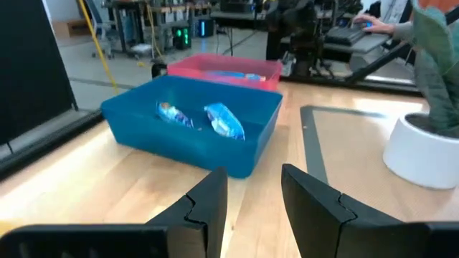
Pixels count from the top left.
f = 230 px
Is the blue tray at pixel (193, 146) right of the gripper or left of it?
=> Looks like left.
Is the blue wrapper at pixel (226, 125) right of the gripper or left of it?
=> Looks like left.
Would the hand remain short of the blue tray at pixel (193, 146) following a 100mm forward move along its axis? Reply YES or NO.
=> YES
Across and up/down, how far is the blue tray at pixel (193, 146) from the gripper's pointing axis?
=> Move 0.060m left and 0.068m down.
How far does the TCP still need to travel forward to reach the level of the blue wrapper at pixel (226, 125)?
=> About 0.280m along the axis.
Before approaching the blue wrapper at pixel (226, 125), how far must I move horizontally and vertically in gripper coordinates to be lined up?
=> It's 0.019m left and 0.071m down.
